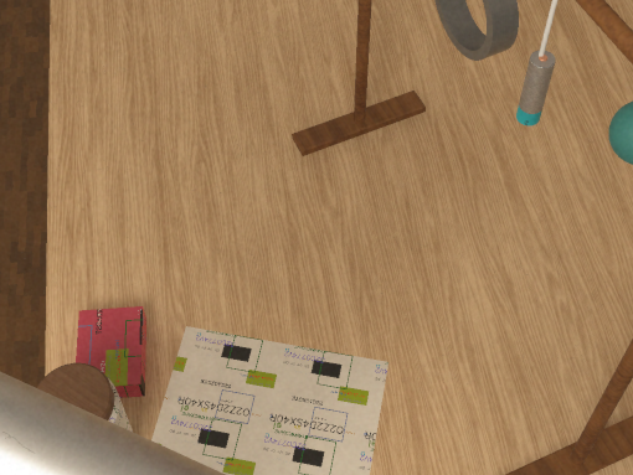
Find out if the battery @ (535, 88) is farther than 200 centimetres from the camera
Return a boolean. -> false
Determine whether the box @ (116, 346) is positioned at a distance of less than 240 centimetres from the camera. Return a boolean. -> true
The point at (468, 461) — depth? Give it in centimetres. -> approximately 94.4 centimetres
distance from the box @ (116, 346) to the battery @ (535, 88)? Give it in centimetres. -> approximately 48.6 centimetres
